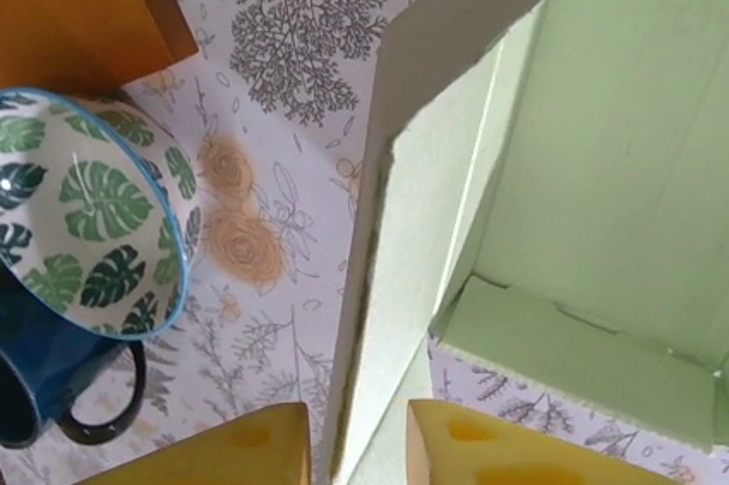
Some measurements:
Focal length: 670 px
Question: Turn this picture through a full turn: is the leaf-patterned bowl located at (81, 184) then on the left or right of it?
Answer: left

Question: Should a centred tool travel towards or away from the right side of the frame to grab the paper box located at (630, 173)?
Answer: towards

